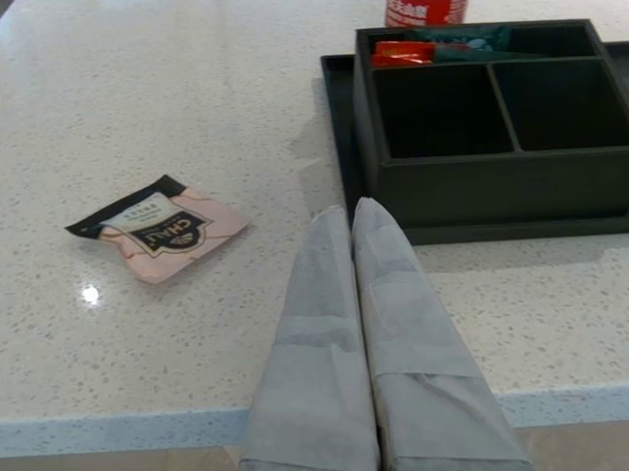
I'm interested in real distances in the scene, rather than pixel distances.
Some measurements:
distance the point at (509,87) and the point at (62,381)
Looks like 12.6 in.
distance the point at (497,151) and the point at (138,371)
Looks like 9.6 in.
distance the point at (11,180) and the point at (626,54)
Looks like 21.4 in.
